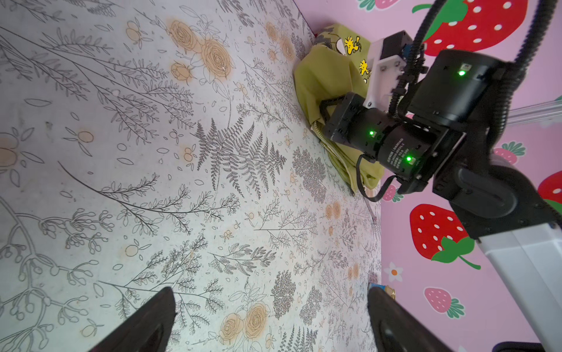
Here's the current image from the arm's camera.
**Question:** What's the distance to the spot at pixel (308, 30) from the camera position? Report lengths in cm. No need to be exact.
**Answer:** 42 cm

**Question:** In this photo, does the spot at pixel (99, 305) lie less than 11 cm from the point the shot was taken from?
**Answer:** no

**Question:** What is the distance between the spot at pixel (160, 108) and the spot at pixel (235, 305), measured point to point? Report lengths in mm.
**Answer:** 220 mm

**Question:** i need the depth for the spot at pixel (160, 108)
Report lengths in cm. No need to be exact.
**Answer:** 19 cm

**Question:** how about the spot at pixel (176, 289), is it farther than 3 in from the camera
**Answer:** yes

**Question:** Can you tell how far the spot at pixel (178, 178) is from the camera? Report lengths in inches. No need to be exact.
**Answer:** 8 in

